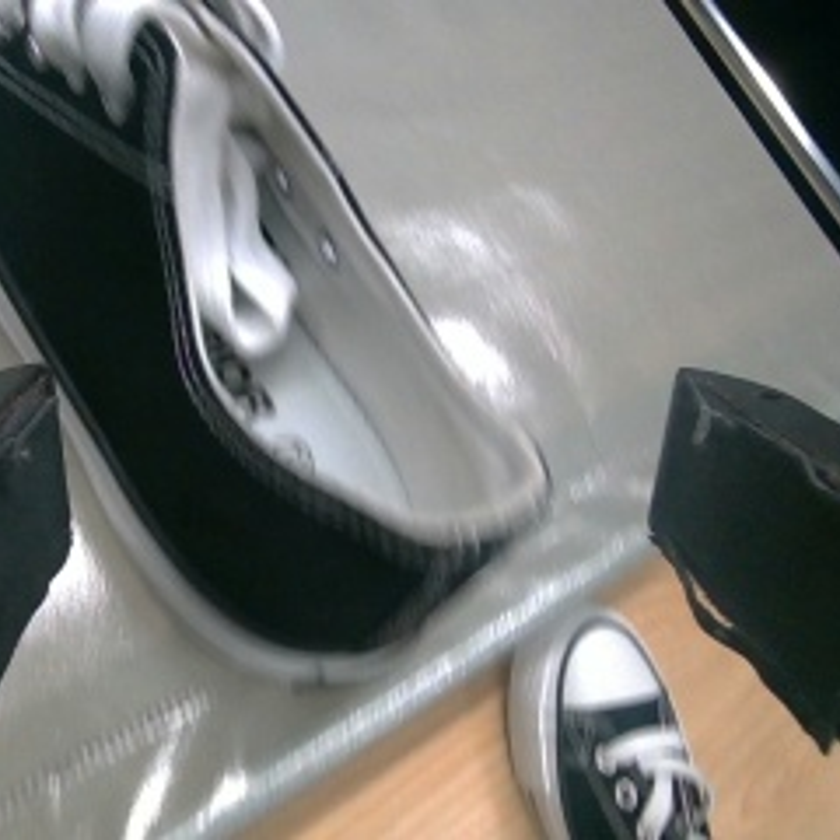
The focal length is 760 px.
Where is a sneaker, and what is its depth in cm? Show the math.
Position in the image: (610, 778)
Edges: (518, 780), (671, 711)
Apparent size = sqrt((671 - 518)^2 + (780 - 711)^2) = 168 px
Physical size ≈ 8.2 cm
Depth = focal length * physical size / apparent size = 760 * 8.2 / 168 = 37.1 cm
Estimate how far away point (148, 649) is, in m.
0.35
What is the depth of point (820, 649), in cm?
7.5
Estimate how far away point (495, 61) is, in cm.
56.2
